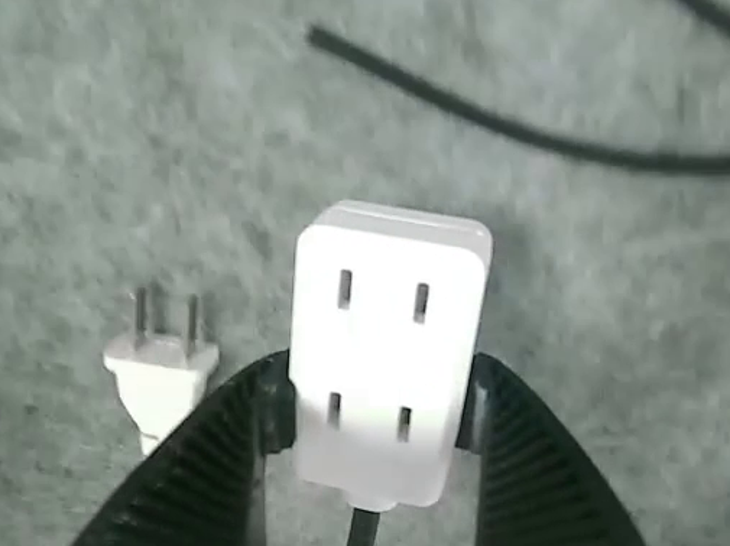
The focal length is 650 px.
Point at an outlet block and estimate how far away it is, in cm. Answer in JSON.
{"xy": [388, 283], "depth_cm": 11.4}
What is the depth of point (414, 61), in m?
0.126
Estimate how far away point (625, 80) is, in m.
0.124
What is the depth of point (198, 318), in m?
0.157
